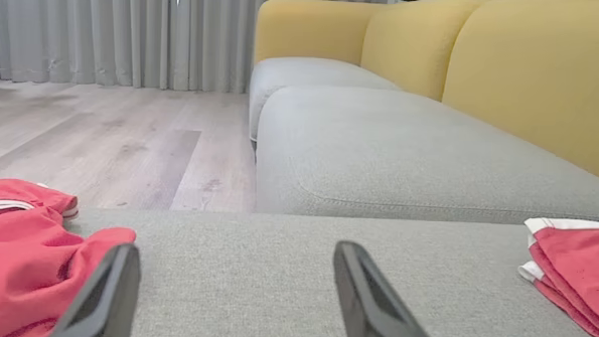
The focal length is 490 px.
Input: How do the spot at x=457, y=29 and the spot at x=344, y=148 compare, which is closer to the camera?
Output: The spot at x=344, y=148
Input: Check the photo: how much farther is the spot at x=29, y=115 than the spot at x=566, y=90?
Output: 1.4 metres
Input: Distance from camera: which is greater, the spot at x=323, y=327 or the spot at x=549, y=48?
Output: The spot at x=549, y=48
